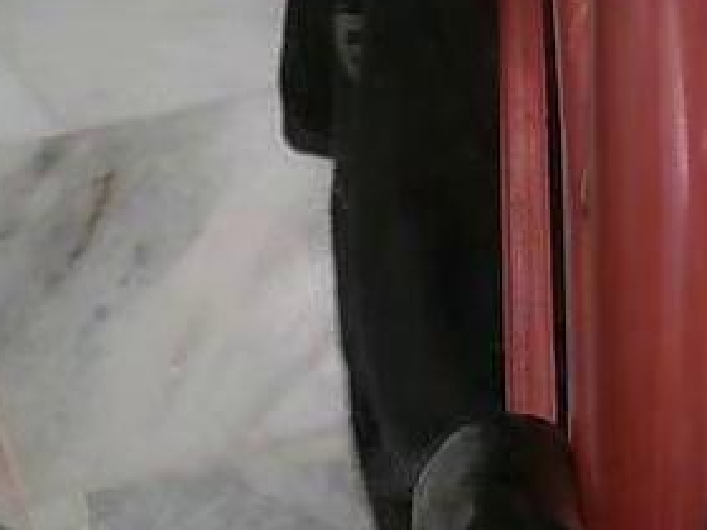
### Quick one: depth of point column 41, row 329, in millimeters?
About 872 millimeters.

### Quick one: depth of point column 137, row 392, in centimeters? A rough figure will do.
About 84 centimeters from the camera.

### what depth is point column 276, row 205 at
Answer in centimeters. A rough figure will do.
Point column 276, row 205 sits about 90 centimeters away.

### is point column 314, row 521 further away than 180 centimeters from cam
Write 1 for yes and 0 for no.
0

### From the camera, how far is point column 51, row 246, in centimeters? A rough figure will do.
90 centimeters from the camera.

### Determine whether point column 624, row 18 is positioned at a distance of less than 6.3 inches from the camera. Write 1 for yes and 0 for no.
1

